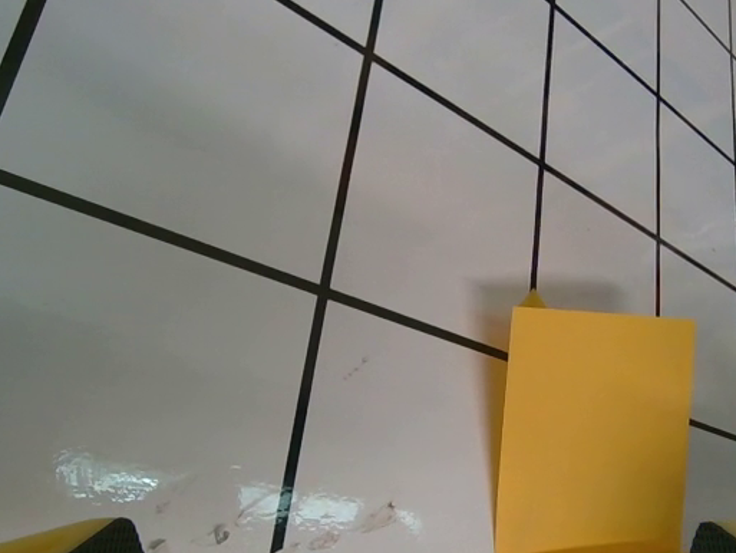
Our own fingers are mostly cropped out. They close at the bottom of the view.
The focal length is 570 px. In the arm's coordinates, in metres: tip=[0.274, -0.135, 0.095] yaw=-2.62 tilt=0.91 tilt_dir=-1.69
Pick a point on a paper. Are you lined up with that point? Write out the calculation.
Paper: pixel (590, 437)
Where the gripper would land, going straight down: (227, 513)
Offset right in the image ≈ 0.137 m
Offset up in the image ≈ 0.025 m
Image right, in the arm's axes = (cos(yaw), sin(yaw)) = (cos(-2.62), sin(-2.62)) = (-0.867, -0.498)
Image up, in the arm's axes = (-sin(yaw), cos(yaw)) = (0.498, -0.867)
Move = offset right · image right + offset up · image up = 0.137 · (-0.867, -0.498) + 0.025 · (0.498, -0.867) = (-0.106, -0.090) m
Goal = tip + move = (0.274, -0.135) + (-0.106, -0.090) = (0.168, -0.225) m
Length of the move = √((-0.106)² + (-0.090)²) = 0.139 m
Lined up (within 0.02 m)? 0.139 ≥ 0.02, so no
